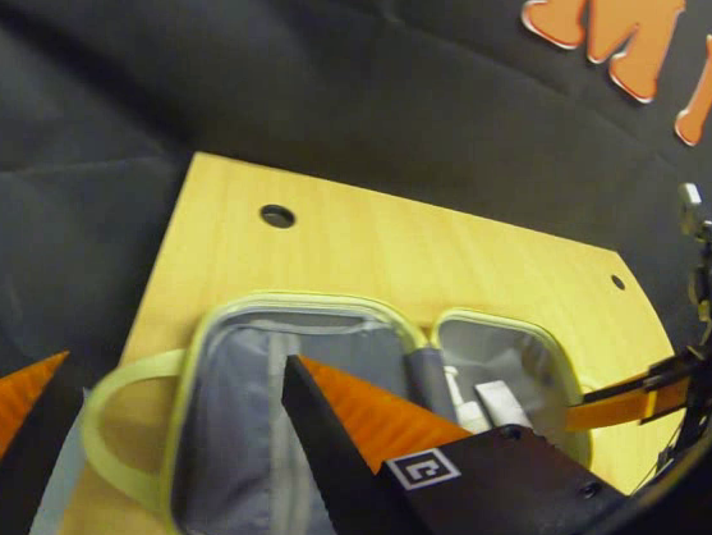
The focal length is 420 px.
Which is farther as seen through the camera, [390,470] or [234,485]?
[234,485]

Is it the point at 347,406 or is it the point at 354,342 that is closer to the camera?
the point at 347,406

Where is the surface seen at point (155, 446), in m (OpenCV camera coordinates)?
(-0.136, 0.166, 0.267)

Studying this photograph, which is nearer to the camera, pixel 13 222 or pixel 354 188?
pixel 13 222

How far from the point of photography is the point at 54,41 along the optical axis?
13.87 inches

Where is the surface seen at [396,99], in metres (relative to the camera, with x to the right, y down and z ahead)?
(0.078, -0.271, 0.566)

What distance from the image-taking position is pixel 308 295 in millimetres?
422

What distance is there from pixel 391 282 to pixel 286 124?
0.310 meters

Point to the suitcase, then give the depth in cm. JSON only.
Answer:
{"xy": [188, 373], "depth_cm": 30.1}

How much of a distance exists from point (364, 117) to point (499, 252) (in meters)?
0.372

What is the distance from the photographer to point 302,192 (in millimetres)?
677

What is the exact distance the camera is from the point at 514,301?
2.060ft

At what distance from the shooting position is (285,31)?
447 millimetres

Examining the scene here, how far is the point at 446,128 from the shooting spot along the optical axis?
0.625m

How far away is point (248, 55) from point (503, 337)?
0.540 meters

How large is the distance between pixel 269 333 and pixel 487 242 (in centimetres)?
50.9

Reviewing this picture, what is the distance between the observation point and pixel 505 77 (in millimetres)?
546

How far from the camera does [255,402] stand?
332 mm
